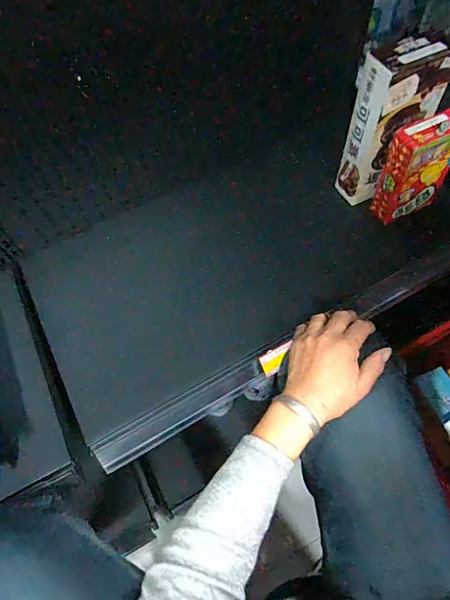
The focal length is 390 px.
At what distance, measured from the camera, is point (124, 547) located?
723mm

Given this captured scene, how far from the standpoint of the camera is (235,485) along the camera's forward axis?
38.7 cm

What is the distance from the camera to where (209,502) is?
0.38 m

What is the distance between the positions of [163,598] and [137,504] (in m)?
0.47

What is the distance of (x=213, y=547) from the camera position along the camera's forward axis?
14.14 inches

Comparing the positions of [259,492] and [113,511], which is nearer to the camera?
[259,492]

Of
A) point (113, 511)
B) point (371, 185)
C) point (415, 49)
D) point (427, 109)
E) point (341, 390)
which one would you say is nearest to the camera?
point (341, 390)

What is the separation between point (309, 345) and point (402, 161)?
0.29 m

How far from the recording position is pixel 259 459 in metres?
0.40

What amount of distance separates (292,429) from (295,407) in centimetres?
2.4

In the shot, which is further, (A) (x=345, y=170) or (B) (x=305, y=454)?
(A) (x=345, y=170)

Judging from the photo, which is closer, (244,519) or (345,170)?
(244,519)

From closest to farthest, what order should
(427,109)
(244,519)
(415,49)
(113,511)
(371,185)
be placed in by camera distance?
(244,519) < (415,49) < (427,109) < (371,185) < (113,511)

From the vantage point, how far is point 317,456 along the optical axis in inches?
19.56

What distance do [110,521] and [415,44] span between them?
89.8 centimetres

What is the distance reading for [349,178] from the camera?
62.3 centimetres

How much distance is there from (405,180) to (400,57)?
0.15m

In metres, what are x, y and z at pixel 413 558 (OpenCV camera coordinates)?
(0.212, 0.292, 0.440)

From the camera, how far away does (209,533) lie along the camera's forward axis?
36.6cm

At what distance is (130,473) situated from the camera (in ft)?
2.59

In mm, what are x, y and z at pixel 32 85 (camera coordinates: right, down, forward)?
(-283, -316, 582)

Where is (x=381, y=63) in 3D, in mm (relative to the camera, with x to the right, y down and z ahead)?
(189, -286, 475)

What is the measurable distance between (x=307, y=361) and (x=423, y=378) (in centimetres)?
33.3
